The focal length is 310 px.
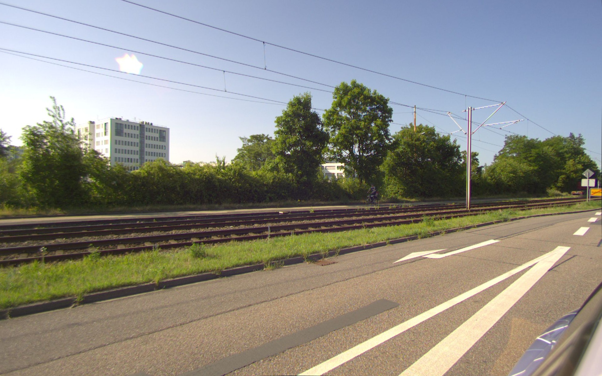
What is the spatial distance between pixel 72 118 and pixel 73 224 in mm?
7876

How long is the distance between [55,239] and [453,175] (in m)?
42.7

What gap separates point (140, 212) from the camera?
18.2 metres

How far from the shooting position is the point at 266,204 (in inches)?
921

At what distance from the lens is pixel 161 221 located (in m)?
12.6

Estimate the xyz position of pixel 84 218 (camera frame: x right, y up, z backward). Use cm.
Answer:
(-965, -149, -1411)

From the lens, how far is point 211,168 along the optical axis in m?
22.9

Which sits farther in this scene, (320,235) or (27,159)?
(27,159)

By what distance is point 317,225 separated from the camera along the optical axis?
1290 cm

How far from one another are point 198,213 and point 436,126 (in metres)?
33.1

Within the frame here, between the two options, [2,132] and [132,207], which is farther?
[2,132]

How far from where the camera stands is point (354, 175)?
33.5 meters

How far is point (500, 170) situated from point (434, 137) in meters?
23.0

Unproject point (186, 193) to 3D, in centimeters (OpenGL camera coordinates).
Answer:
(-755, -57, -2125)

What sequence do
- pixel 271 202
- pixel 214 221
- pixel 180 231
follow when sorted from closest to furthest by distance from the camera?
pixel 180 231 → pixel 214 221 → pixel 271 202

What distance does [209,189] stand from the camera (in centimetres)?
2199

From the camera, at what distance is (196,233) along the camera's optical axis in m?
9.97

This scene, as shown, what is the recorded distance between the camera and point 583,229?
439 inches

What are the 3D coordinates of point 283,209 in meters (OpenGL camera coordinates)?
(-0.88, -1.61, -21.11)

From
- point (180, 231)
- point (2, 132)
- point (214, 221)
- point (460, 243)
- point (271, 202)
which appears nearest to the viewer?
point (460, 243)

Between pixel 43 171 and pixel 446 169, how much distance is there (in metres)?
41.4

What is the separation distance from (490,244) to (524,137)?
66.8 meters
